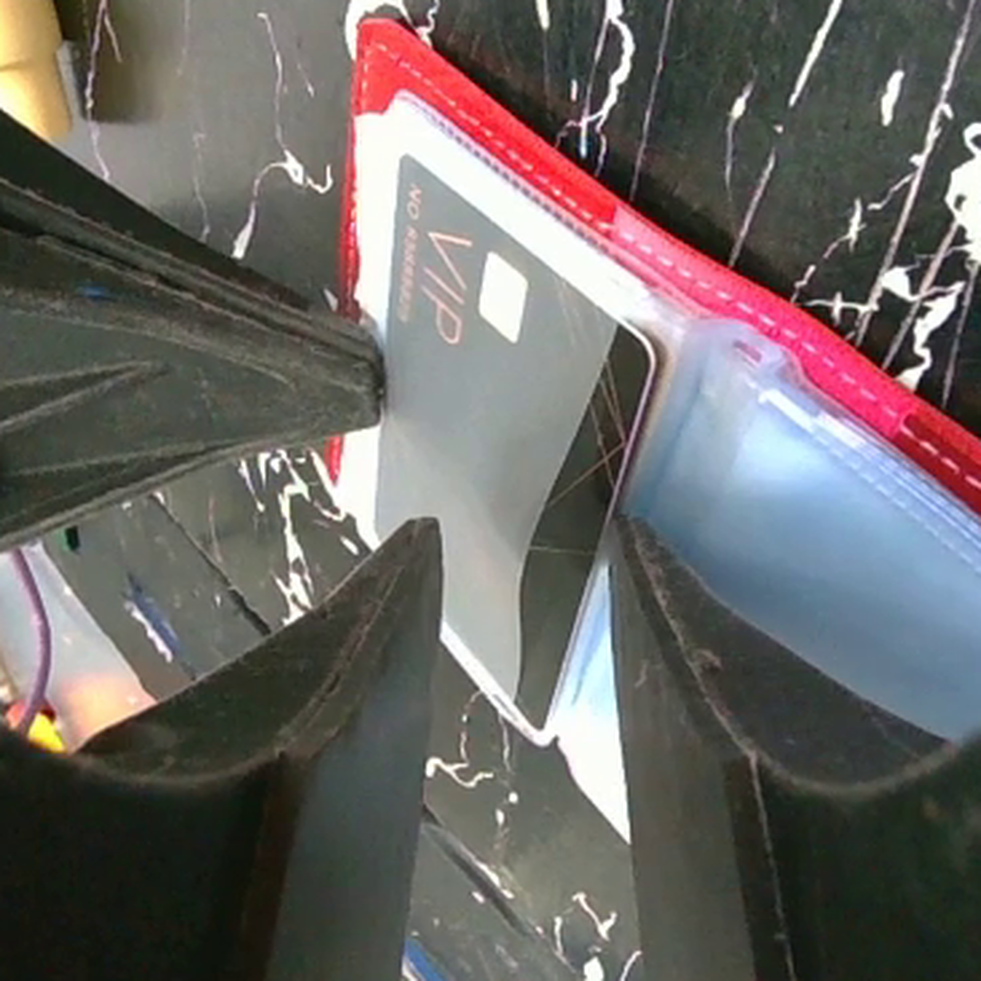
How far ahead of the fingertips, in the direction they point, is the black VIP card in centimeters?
roughly 1.9 centimeters
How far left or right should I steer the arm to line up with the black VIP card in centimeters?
left: 0.1 centimeters
